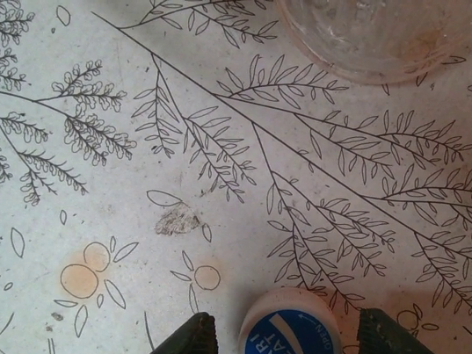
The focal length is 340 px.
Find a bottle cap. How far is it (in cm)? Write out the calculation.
Position in the image: (290, 349)
Endpoints: (238, 344), (340, 344)
Size in the image = 340 - 238 = 102 px
Actual size ≈ 2.8 cm
Distance = focal length * actual size / size in the image = 340 * 2.8 / 102 = 9.3 cm
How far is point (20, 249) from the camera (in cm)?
11.1
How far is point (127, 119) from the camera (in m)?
0.110
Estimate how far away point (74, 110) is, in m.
0.111
